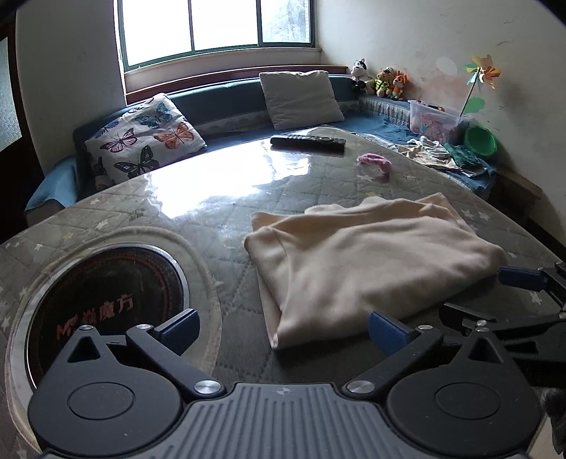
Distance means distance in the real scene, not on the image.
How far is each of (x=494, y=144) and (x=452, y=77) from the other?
58.5 cm

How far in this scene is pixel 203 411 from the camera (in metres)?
0.052

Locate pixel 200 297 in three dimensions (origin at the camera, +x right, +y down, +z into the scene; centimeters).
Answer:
(-8.2, 4.8, 24.0)

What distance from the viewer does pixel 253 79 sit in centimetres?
169.4

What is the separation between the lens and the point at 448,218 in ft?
0.952

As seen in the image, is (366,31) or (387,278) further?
(366,31)

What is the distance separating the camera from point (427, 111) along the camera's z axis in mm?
1391

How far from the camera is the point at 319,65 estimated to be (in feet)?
7.094

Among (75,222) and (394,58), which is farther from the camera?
(394,58)

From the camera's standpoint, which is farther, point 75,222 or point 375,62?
point 375,62

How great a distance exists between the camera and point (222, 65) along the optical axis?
198.1cm

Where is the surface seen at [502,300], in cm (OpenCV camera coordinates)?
(23.4, 5.7, 20.9)

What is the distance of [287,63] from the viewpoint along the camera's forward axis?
225.8cm

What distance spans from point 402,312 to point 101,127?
1.799m

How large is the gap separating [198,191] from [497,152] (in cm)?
184.3

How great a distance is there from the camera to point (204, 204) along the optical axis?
14.31 inches

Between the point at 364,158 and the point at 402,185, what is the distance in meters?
0.083

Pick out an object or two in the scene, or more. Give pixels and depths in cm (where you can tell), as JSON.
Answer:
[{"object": "folded cream fleece garment", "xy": [368, 258], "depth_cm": 23.6}, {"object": "round dark burner inset", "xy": [103, 297], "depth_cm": 24.1}, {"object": "glossy clear cover", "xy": [219, 226]}]
